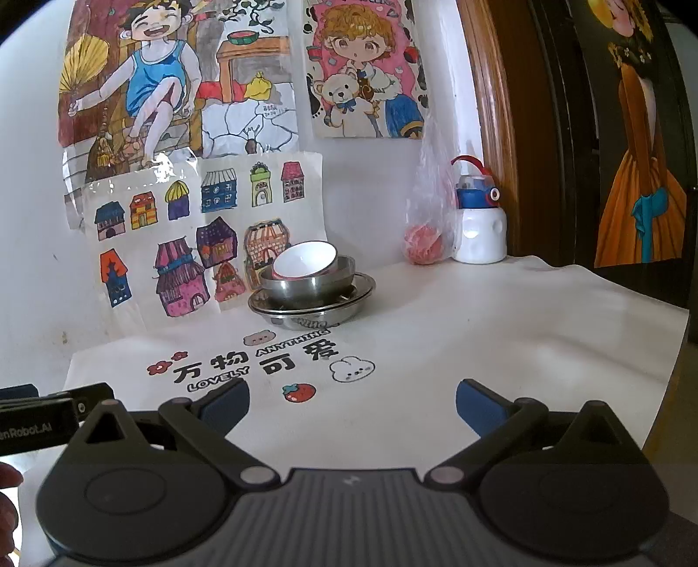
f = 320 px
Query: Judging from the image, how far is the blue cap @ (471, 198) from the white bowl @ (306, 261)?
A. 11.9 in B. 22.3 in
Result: A
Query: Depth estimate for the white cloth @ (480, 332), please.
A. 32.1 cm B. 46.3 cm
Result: A
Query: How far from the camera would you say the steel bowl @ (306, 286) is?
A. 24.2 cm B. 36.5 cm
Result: B
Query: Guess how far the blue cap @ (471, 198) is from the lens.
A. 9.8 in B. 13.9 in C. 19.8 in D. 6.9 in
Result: C
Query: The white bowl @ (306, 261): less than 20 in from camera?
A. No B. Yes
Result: B
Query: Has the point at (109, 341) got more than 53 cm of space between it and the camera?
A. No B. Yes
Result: A
